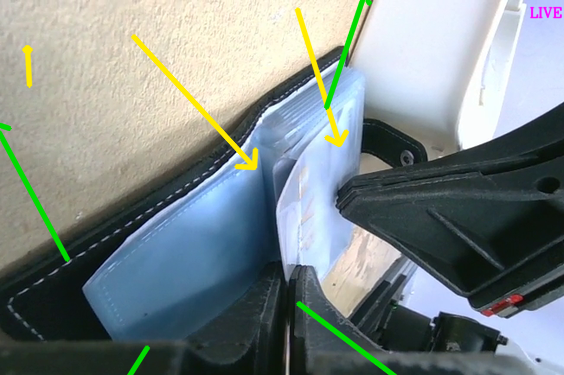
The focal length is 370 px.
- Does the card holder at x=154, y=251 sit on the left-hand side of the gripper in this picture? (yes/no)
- yes
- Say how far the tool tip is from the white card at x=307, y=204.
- 2.7 cm
